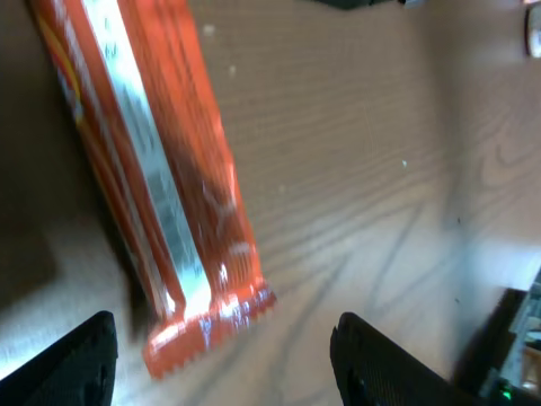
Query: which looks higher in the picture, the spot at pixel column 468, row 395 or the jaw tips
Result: The jaw tips.
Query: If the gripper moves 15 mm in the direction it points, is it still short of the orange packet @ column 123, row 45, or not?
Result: Yes.
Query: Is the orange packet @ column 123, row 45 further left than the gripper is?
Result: Yes.
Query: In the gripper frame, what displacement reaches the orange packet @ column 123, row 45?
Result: 26 mm left, 67 mm up, 35 mm forward.
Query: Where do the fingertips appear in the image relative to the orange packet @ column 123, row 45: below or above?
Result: Below.
